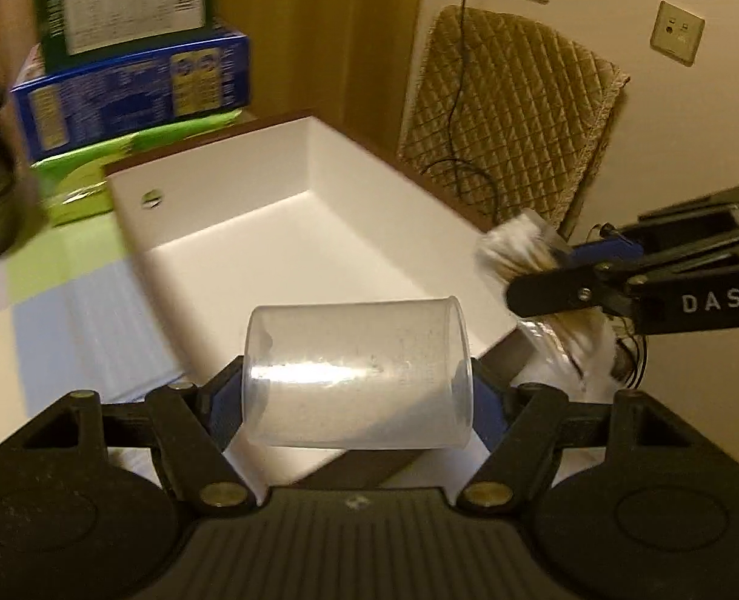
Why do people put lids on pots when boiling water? A lid traps heat, so the water boils faster.
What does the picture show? A black gripper holds a clear plastic cup on its side over an open white-lined box, with another robot arm holding a plastic bag of thin sticks at the right.
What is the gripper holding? a translucent plastic cup
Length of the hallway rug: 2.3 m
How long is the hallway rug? 2.3 m
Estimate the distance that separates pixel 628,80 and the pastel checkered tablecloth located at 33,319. 0.914 meters
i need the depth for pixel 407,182 0.405 meters
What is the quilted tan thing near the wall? a chair back
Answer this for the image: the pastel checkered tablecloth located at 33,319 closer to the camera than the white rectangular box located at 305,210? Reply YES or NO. YES
